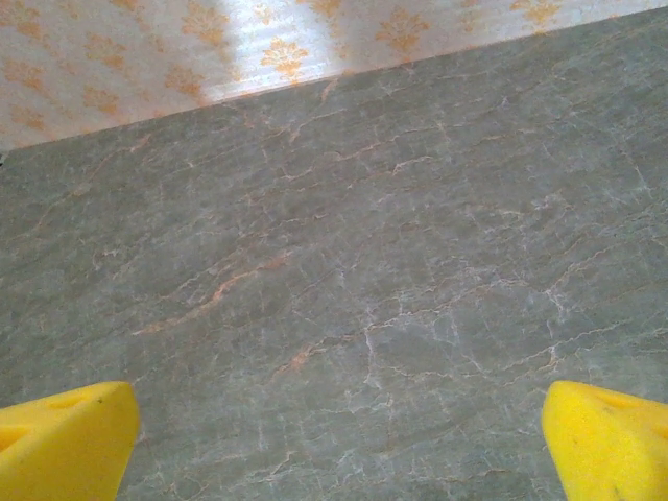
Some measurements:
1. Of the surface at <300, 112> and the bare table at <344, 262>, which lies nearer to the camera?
bare table at <344, 262>
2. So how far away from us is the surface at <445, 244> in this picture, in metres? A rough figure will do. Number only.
0.35
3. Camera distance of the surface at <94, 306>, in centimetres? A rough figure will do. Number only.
44
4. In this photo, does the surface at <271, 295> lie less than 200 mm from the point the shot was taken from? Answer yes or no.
no
